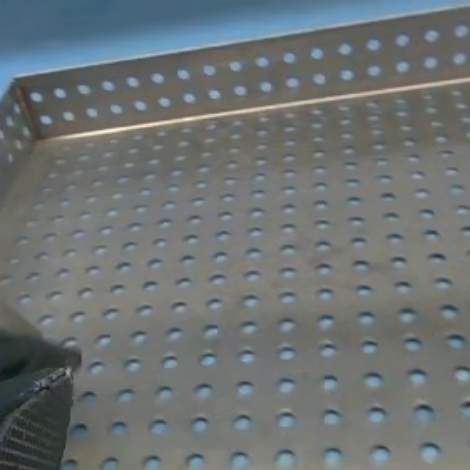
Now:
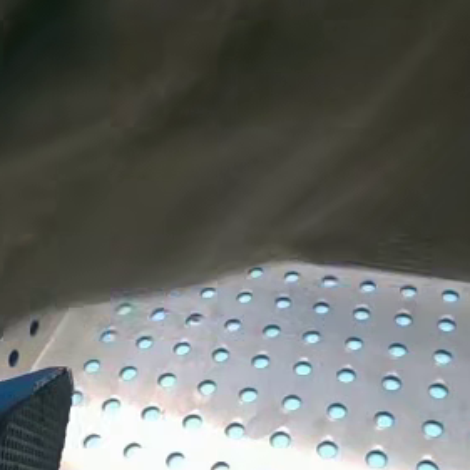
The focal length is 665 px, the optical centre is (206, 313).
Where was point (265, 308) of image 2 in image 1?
[110, 375]
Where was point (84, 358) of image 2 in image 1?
out of view
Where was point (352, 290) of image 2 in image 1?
[190, 340]
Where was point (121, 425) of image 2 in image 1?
out of view
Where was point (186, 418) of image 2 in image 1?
out of view
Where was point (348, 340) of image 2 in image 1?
[191, 390]
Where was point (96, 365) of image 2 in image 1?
out of view
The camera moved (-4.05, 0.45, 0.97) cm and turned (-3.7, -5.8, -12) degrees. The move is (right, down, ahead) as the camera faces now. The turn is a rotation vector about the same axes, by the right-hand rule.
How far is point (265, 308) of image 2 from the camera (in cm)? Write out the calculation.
In image 1: (110, 375)
Lens distortion: small
Without the rotation = (110, 375) rotated by (3.7, 5.8, 12) degrees = (172, 318)
Parallax in x = 172 - 265 = -93 px
Pixels from centre = 172 - 206 = -34 px
Depth = (focal length * move right - pixels from centre * move ahead) / parallax = (665 * (-4.05) - (-34) * 0.97) / (-93) = (-2693.25 - (-32.98)) / (-93) = -2660.27 / (-93) = 28.6 cm
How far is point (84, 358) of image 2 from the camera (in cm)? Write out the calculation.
In image 1: out of view, so can't triangulate
Depth by eye: about 28.5 cm
